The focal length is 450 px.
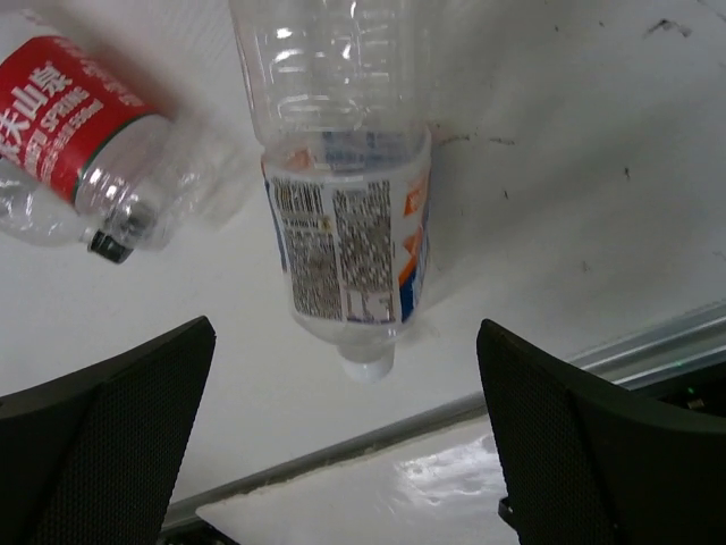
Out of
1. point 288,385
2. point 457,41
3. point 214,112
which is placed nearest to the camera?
point 457,41

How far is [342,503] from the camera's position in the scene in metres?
0.411

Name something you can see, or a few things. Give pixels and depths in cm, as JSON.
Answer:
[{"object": "blue-and-white labelled bottle", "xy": [352, 250], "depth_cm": 17.5}]

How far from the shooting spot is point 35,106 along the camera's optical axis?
7.39 inches

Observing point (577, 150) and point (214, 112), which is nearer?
point (577, 150)

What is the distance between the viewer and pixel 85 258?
317 mm

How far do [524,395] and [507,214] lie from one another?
0.422 feet

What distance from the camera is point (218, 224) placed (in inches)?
10.51

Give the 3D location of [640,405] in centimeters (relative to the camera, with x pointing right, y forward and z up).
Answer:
(5.0, 7.9, -2.3)

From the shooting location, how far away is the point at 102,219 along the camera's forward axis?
0.216 metres

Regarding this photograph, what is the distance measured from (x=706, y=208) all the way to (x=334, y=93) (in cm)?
17.2

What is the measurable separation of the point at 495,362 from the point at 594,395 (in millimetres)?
47

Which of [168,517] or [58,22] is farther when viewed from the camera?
[168,517]

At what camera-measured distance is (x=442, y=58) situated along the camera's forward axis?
185mm

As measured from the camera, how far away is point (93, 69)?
0.668 ft

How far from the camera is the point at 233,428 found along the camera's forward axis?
0.397 meters

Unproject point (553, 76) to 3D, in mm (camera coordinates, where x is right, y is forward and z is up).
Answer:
(77, 178, 82)

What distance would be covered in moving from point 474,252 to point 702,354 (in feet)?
0.433
